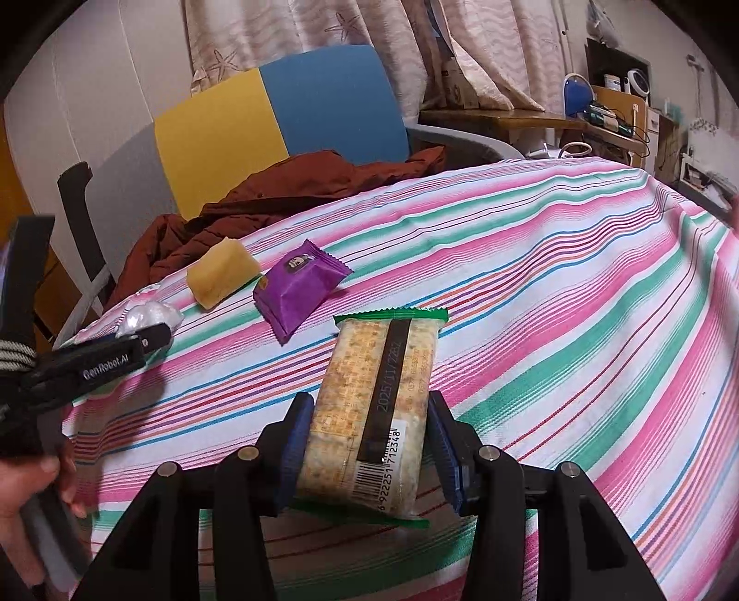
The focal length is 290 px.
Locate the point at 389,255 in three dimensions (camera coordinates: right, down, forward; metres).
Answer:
(0.017, -0.051, 0.210)

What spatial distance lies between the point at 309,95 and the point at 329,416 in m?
0.87

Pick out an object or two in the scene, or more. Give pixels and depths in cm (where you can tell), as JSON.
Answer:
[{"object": "cracker packet", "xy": [377, 407], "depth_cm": 11.0}, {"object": "purple snack pouch", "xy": [300, 289], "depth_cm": 16.9}, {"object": "yellow sponge", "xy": [222, 273], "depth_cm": 20.5}, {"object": "cluttered desk", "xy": [614, 120]}]

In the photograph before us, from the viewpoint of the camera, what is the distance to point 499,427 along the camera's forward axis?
105mm

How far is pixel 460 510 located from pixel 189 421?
0.15m

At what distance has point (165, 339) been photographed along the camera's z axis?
173mm

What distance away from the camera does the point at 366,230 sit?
9.64 inches

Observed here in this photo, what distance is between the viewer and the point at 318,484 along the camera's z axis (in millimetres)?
91

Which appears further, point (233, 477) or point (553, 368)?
point (553, 368)

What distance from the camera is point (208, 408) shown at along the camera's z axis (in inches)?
5.59

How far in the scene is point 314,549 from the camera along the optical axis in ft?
0.27

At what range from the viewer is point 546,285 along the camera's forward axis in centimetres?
15.2

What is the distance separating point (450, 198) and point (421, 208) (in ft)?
0.12

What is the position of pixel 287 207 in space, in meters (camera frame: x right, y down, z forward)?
(-0.118, -0.172, 0.384)

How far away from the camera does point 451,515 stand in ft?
0.28

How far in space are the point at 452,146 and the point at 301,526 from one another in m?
0.75

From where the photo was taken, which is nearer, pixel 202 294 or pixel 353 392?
pixel 353 392

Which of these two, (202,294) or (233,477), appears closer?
(233,477)
